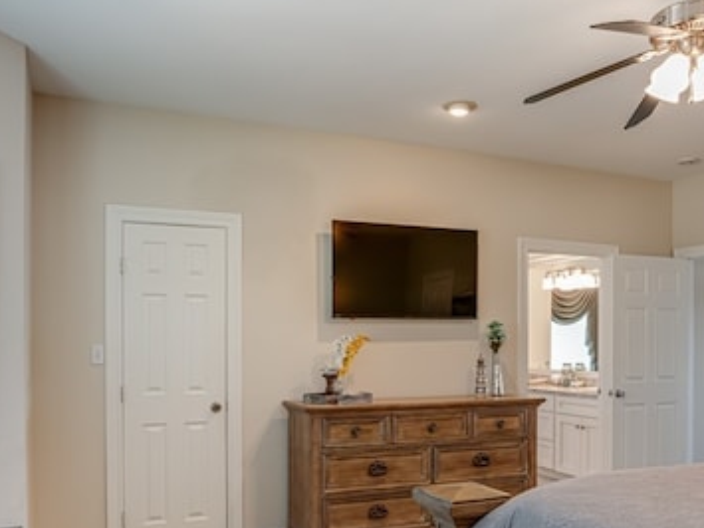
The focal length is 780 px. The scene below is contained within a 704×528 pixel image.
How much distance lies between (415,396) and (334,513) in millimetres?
1035

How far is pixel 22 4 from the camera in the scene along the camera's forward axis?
298 cm

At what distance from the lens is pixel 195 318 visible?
180 inches

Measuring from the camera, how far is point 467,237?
5.25 metres

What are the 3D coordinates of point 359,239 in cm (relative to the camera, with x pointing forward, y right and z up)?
(488, 5, 16)

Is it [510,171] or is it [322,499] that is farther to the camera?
[510,171]

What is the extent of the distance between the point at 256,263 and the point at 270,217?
0.96 ft

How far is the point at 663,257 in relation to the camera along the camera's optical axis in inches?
238

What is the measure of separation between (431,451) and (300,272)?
52.1 inches

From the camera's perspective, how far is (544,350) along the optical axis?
7600 millimetres

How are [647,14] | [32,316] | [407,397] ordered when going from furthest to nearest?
[407,397] → [32,316] → [647,14]

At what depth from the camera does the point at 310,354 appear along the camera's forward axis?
4.83 meters

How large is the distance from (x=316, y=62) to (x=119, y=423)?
2252 mm

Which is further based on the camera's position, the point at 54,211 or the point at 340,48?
the point at 54,211

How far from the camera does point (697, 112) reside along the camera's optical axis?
165 inches

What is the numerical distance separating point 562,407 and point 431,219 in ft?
7.78

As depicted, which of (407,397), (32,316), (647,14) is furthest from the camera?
(407,397)

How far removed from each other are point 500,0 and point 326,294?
2.49 meters

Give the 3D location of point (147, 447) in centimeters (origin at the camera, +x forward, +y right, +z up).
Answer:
(444, -113, -101)

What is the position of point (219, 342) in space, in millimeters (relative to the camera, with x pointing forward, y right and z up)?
(4620, -770, -454)

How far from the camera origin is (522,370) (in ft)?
17.9

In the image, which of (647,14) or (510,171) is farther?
(510,171)

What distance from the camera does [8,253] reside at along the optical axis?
10.8ft
